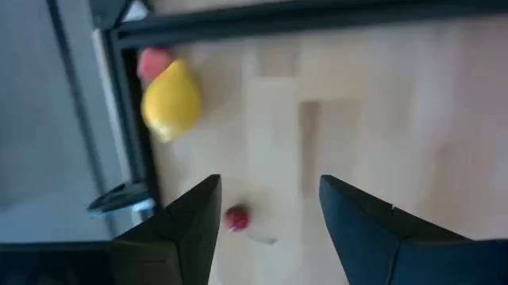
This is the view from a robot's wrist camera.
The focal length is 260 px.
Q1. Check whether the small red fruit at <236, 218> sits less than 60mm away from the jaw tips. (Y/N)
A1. N.

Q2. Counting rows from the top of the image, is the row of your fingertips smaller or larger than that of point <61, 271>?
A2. Smaller.

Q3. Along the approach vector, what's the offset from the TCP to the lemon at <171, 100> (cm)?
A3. 9.4cm.

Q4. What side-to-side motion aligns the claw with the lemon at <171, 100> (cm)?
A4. 7.1cm left.

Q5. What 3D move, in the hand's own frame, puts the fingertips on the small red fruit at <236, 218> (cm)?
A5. 2.6cm left; 8.9cm down; 9.8cm forward.

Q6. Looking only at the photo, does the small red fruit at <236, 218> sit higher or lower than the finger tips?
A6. Lower.

